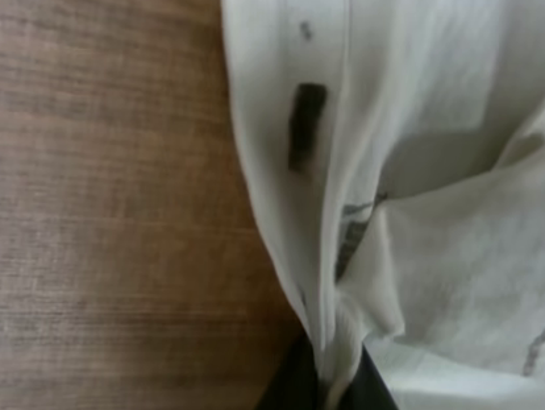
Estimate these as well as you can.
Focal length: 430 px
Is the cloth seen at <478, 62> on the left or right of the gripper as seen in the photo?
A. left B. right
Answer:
B
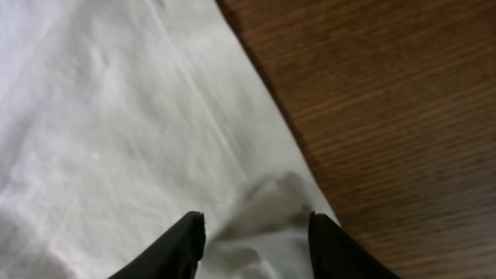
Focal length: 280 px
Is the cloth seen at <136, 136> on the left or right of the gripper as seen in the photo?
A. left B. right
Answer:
A
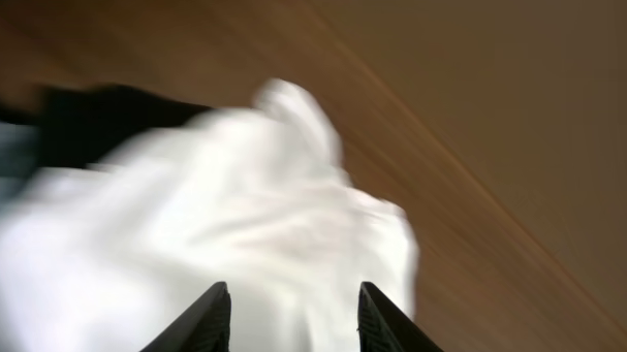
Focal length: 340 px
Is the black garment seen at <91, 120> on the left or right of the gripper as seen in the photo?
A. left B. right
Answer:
A
